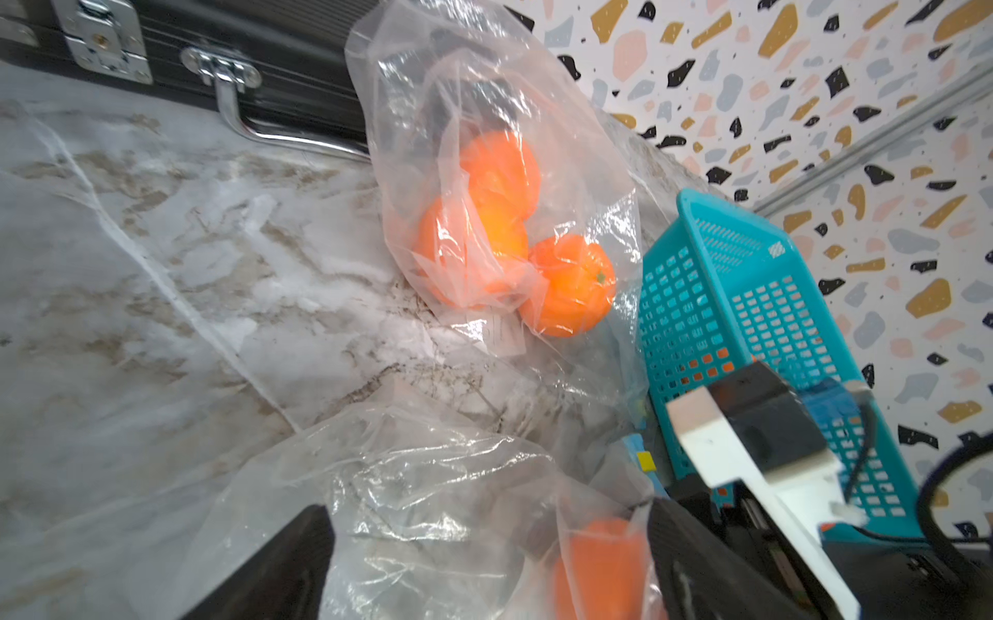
Distance of the orange seen at [574, 263] from the gripper fingertips? Measure in inches.
Answer:
6.6
